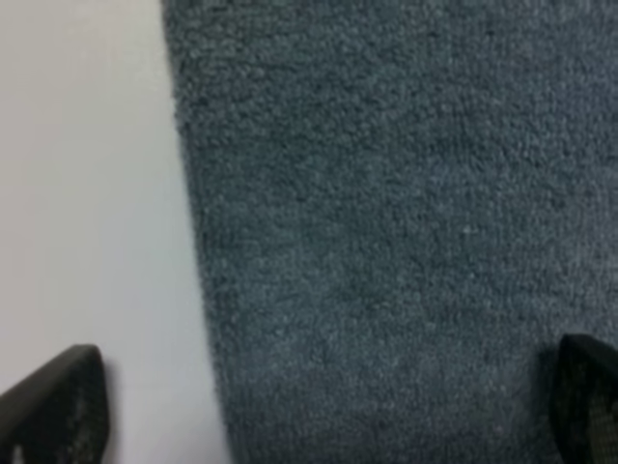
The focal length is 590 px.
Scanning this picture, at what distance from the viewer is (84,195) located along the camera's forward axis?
0.397ft

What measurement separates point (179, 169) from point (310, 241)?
0.03m

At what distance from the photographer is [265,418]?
0.12 meters

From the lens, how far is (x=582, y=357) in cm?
10.3

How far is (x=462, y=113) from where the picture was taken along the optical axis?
0.392 feet

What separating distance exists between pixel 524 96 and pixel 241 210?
0.06 m

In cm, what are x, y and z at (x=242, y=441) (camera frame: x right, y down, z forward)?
(-1.4, 4.4, 12.5)

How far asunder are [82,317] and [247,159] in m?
0.05

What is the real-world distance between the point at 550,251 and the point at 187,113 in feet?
0.26

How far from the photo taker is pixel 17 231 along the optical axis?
12.2cm

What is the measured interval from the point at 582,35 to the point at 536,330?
0.06 metres

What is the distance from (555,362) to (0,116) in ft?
0.41

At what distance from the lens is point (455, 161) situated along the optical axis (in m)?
0.12

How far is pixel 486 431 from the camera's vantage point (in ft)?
0.42

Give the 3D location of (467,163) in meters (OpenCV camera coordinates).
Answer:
(0.032, -0.014, 0.121)

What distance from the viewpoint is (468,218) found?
122 mm

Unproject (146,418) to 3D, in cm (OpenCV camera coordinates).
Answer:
(-3.6, 4.0, 12.9)

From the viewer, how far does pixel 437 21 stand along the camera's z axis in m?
0.12
